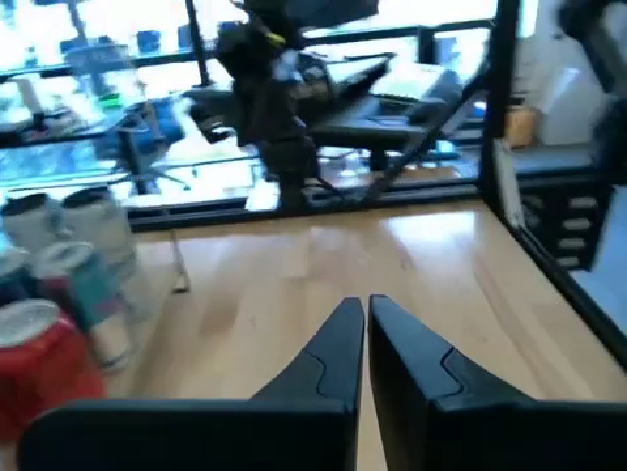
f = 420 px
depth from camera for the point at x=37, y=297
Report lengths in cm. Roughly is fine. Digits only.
39
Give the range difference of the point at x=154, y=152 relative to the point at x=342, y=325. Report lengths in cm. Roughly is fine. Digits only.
309
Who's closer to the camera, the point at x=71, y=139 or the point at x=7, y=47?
point at x=71, y=139
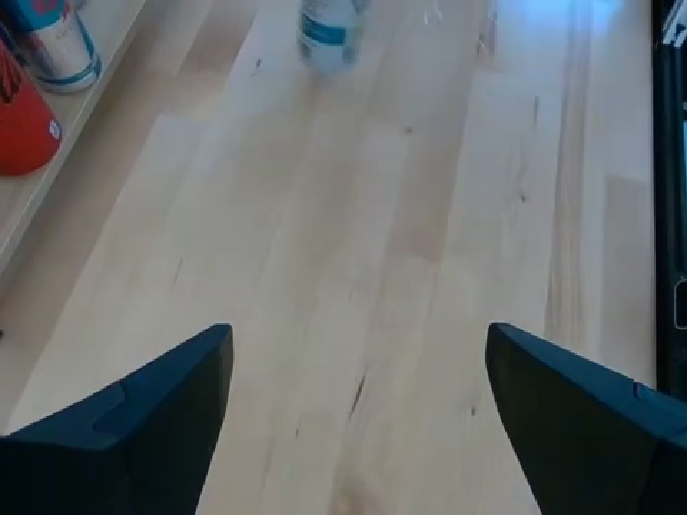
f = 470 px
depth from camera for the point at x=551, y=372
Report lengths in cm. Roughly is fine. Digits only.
8
